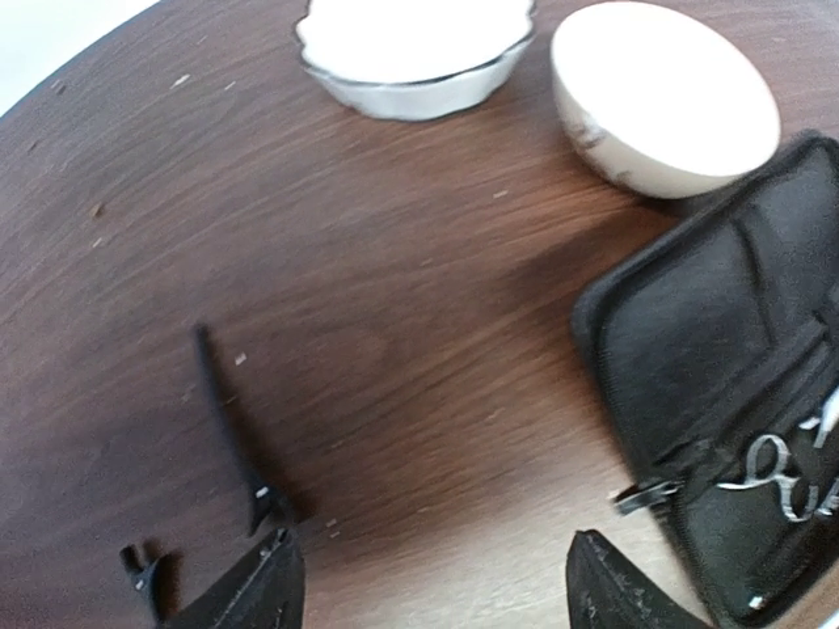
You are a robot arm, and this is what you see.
Prompt: What is the projected distance from the fingertips to the white bowl near (x=665, y=108) along the approach direction?
Options: 0.208 metres | 0.125 metres | 0.347 metres | 0.075 metres
Response: 0.125 metres

Prompt: How far does the white bowl near (x=665, y=108) sit to either side of the jaws?
Options: left: 0.102 metres | right: 0.102 metres
Response: right: 0.102 metres

